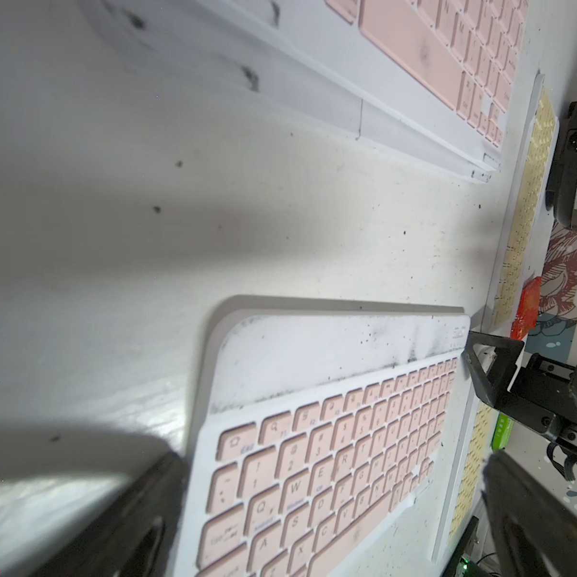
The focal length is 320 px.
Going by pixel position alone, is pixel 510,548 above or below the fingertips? below
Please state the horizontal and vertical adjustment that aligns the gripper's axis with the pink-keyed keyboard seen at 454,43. 5.5 cm right, then 11.2 cm up
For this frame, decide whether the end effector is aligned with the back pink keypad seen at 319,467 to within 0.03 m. no
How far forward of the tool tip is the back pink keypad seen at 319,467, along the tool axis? 2.9 cm
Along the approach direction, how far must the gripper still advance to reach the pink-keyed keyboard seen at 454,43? 11.3 cm
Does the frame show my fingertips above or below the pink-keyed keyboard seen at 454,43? below
